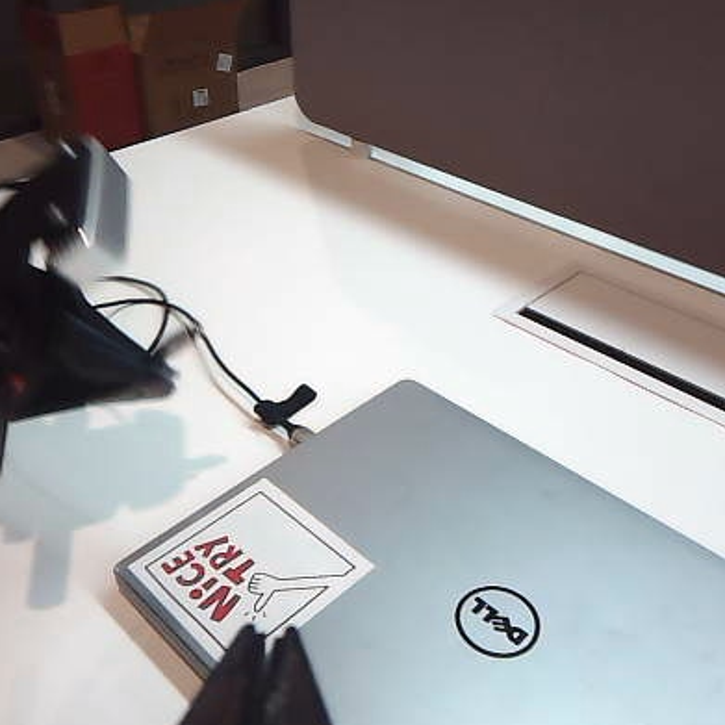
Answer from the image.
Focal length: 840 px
**Question:** Need the left-right offset of the silver Dell laptop wrt the fingertips.
**Answer:** Close to 3.0 inches to the right.

